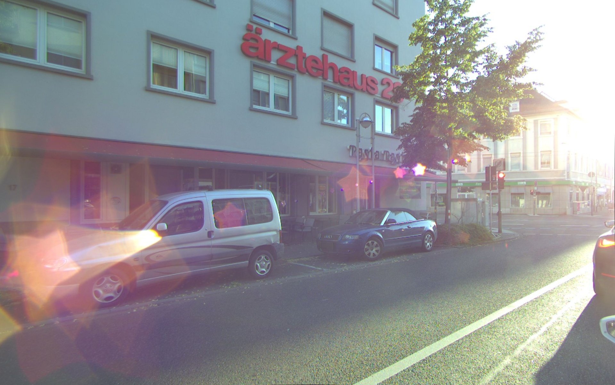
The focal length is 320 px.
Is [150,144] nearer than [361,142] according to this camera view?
Yes

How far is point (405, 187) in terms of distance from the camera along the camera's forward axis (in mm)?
17253

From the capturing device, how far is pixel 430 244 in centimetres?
1020

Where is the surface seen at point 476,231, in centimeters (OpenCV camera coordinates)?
(637, 133, 1205)

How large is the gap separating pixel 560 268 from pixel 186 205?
794 centimetres

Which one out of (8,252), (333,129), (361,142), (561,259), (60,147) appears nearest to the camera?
(60,147)

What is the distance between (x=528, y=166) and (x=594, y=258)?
39.1 metres

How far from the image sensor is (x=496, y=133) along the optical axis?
11.0 metres

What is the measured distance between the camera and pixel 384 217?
29.3 ft

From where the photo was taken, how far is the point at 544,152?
36.5 m

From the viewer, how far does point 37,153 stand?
20.4ft

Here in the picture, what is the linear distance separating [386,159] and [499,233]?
610 centimetres

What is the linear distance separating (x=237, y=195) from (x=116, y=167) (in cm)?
485

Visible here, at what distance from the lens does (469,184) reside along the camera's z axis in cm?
4008

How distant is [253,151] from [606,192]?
64788 mm

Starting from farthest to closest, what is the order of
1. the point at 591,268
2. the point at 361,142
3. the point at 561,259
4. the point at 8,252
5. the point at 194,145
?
the point at 361,142, the point at 194,145, the point at 561,259, the point at 8,252, the point at 591,268

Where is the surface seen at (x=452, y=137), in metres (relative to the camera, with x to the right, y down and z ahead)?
(6.02, -2.31, 13.27)

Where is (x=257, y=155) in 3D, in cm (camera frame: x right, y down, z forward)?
(-185, -134, 1104)

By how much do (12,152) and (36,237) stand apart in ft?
7.21

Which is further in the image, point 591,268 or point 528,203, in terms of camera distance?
point 528,203

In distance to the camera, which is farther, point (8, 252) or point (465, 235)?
point (465, 235)

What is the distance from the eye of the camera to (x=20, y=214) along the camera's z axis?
7.52 metres

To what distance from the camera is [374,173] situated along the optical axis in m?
12.6
